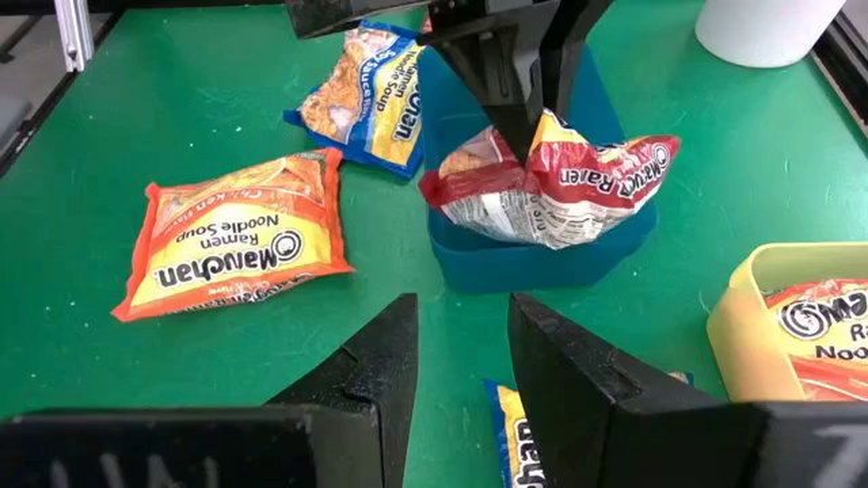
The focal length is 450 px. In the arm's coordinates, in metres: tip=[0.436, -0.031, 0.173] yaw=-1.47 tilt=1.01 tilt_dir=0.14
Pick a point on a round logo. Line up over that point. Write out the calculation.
Round logo: pixel (806, 323)
Where the gripper would land: (471, 460)
Gap right in the picture: about 0.175 m
Gap up in the picture: about 0.053 m
Picture right, in the arm's axes = (cos(yaw), sin(yaw)) = (cos(-1.47), sin(-1.47)) = (0.101, -0.995)
Picture up, in the arm's axes = (-sin(yaw), cos(yaw)) = (0.995, 0.101)
Move = gap right * picture right + gap up * picture up = 0.175 * (0.101, -0.995) + 0.053 * (0.995, 0.101) = (0.070, -0.169) m
Goal = tip + move = (0.436, -0.031) + (0.070, -0.169) = (0.506, -0.200) m
Length of the move = sqrt(0.070^2 + (-0.169)^2) = 0.183 m
Lined up to begin with (within 0.02 m)? 0.183 >= 0.02, so no
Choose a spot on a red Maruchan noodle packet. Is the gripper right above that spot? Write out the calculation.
Red Maruchan noodle packet: pixel (552, 202)
Where the gripper would land: (471, 460)
Gap right in the picture: about 0.039 m
Gap up in the picture: about 0.079 m
Picture right, in the arm's axes = (cos(yaw), sin(yaw)) = (cos(-1.47), sin(-1.47)) = (0.101, -0.995)
Picture up, in the arm's axes = (-sin(yaw), cos(yaw)) = (0.995, 0.101)
Move = gap right * picture right + gap up * picture up = 0.039 * (0.101, -0.995) + 0.079 * (0.995, 0.101) = (0.083, -0.031) m
Goal = tip + move = (0.436, -0.031) + (0.083, -0.031) = (0.519, -0.062) m
Length of the move = sqrt(0.083^2 + (-0.031)^2) = 0.089 m
Lined up (within 0.02 m)? 0.089 >= 0.02, so no
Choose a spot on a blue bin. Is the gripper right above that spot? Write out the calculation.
Blue bin: pixel (486, 265)
Where the gripper would land: (471, 460)
Gap right in the picture: about 0.014 m
Gap up in the picture: about 0.094 m
Picture right, in the arm's axes = (cos(yaw), sin(yaw)) = (cos(-1.47), sin(-1.47)) = (0.101, -0.995)
Picture up, in the arm's axes = (-sin(yaw), cos(yaw)) = (0.995, 0.101)
Move = gap right * picture right + gap up * picture up = 0.014 * (0.101, -0.995) + 0.094 * (0.995, 0.101) = (0.095, -0.004) m
Goal = tip + move = (0.436, -0.031) + (0.095, -0.004) = (0.531, -0.035) m
Length of the move = sqrt(0.095^2 + (-0.004)^2) = 0.095 m
Lined up (within 0.02 m)? 0.095 >= 0.02, so no
